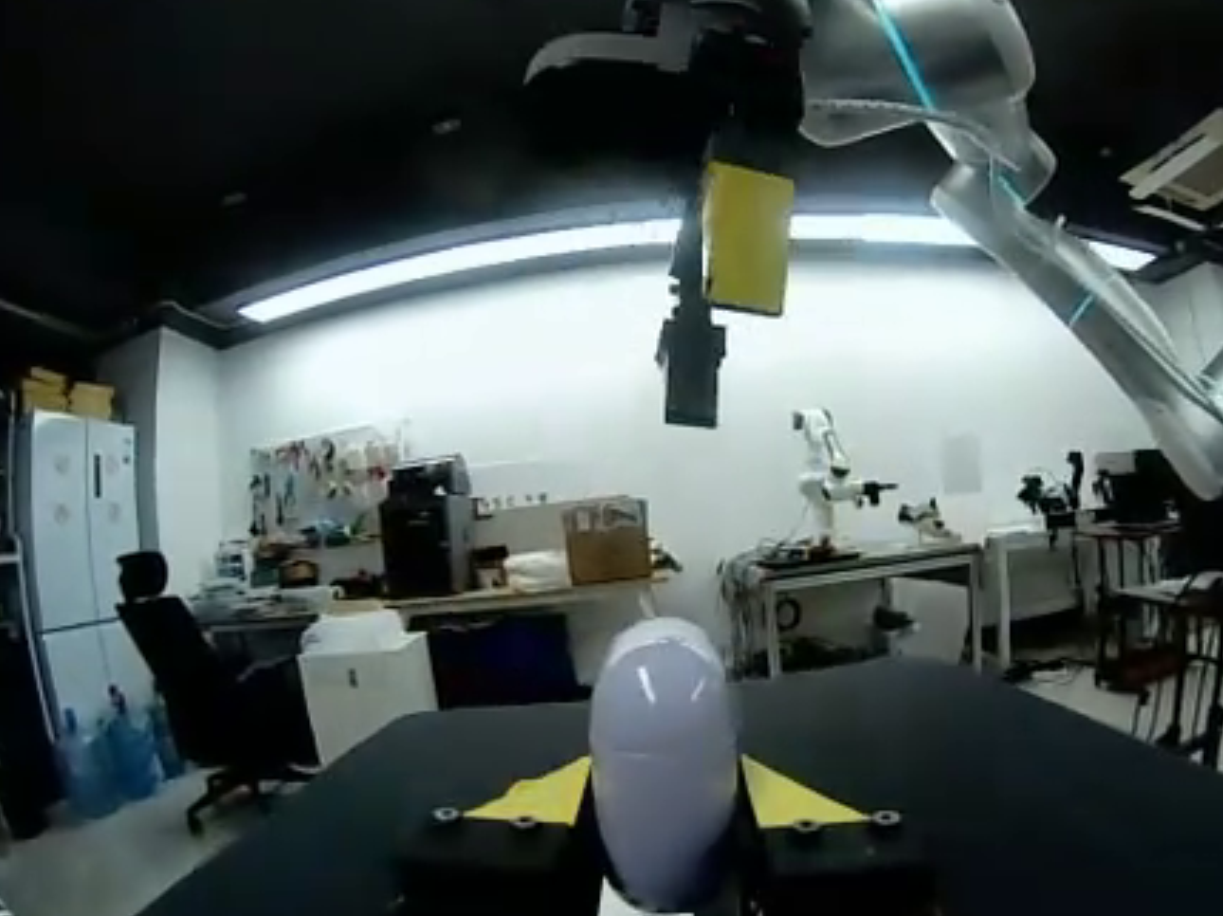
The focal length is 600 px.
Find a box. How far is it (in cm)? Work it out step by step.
Pixel: (607, 530)
Opposite edges: (603, 500), (611, 579)
Apparent size = sqrt((611 - 603)^2 + (579 - 500)^2) = 79 px
Actual size: about 33.3 cm
Depth = focal length * actual size / apparent size = 600 * 33.3 / 79 = 252.9 cm
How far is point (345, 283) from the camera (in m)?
2.648
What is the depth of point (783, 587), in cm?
219.7
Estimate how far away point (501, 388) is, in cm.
309.4
